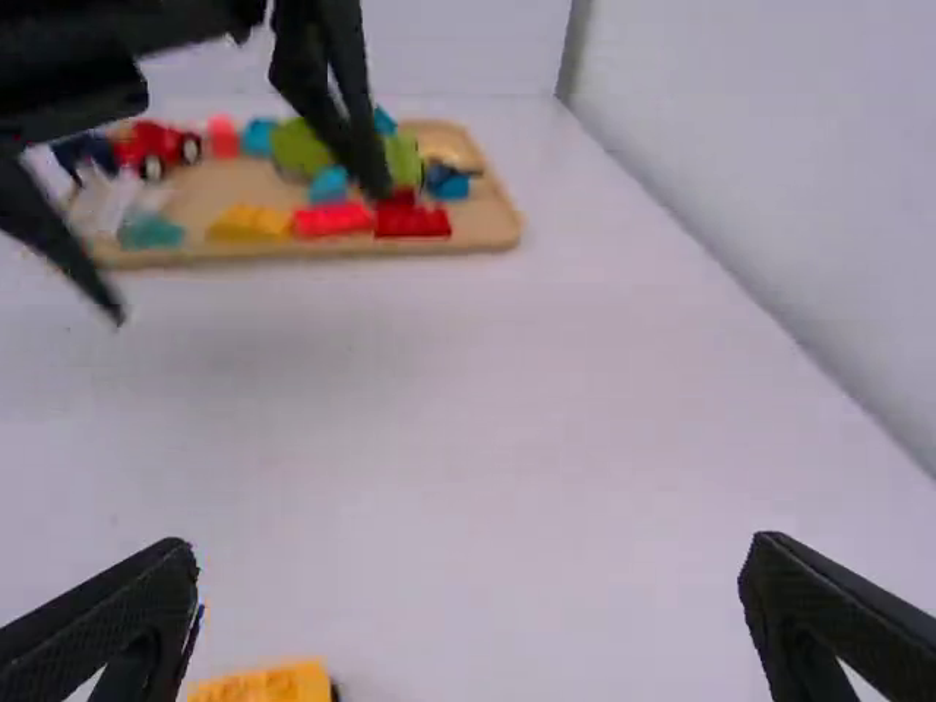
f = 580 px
What's the along-axis gap between the gripper tips and the red block at (313,223)? Tell me briefly. Answer: Still 40.5 centimeters.
What's the along-axis gap between the gripper tips and the yellow block at (303,680)? Tell me briefly. Answer: Still 6.6 centimeters.
Left or right: which way must the jaws travel to line up with the red block at (313,223)? Answer in a sentence. Answer: I'd say left.
so is the yellow block at (303,680) left of the tool tip or what
Answer yes or no. Answer: Yes.
